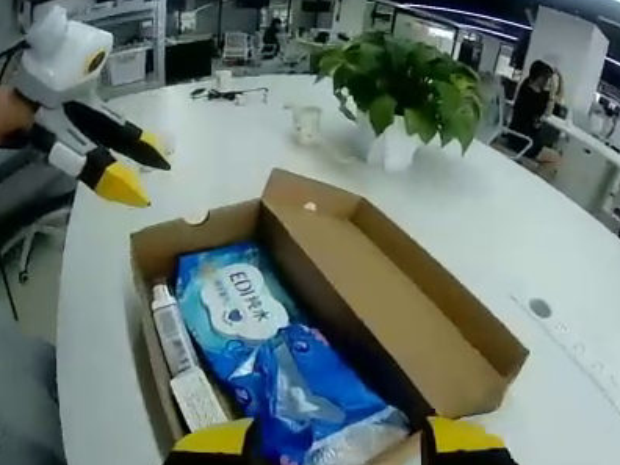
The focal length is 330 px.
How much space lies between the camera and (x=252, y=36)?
5.38 metres

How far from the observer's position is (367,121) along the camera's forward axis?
654 mm

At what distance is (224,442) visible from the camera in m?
0.09

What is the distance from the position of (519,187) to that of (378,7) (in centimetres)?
637.2

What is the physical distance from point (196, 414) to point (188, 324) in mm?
125

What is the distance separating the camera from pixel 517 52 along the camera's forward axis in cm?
405.6

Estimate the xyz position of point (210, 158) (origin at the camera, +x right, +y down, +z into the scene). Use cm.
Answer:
(-21.2, -16.1, 67.5)

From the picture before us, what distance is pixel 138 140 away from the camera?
28.3cm

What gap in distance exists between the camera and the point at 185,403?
0.19 m

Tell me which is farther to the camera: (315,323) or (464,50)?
(464,50)

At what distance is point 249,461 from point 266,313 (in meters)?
0.24

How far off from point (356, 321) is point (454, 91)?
0.49 metres

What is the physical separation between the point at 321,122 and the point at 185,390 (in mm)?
861

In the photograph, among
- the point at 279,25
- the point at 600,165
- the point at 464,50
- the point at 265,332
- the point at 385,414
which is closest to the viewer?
the point at 385,414

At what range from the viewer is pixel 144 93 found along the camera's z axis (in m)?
1.33

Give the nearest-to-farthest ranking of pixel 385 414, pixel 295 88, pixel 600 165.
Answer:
pixel 385 414
pixel 295 88
pixel 600 165

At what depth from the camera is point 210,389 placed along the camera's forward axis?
20.7 centimetres

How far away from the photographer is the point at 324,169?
2.181 feet

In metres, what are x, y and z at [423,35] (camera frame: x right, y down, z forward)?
(1.995, -3.789, 5.141)

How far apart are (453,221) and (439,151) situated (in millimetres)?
391

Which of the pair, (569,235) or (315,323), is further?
(569,235)

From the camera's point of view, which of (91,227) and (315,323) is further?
(91,227)

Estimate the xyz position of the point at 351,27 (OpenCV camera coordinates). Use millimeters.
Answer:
(718, -4116, 5617)
